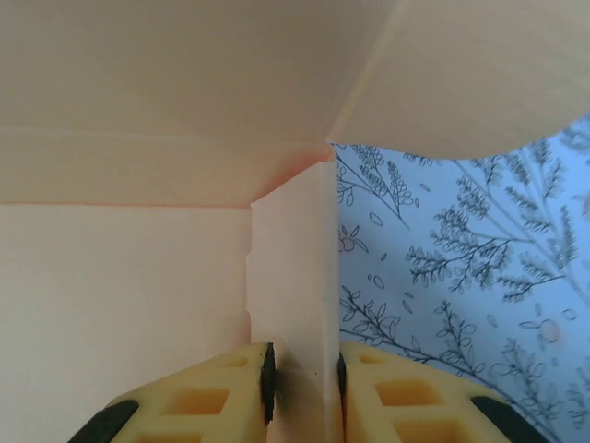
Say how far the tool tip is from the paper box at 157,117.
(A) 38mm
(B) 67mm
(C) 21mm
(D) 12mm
(B) 67mm
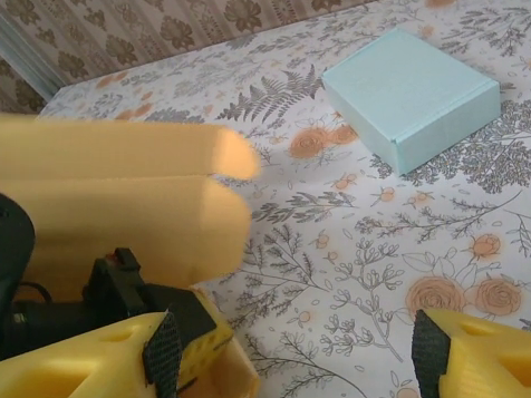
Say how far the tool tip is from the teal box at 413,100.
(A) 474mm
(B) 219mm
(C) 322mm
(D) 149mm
(C) 322mm
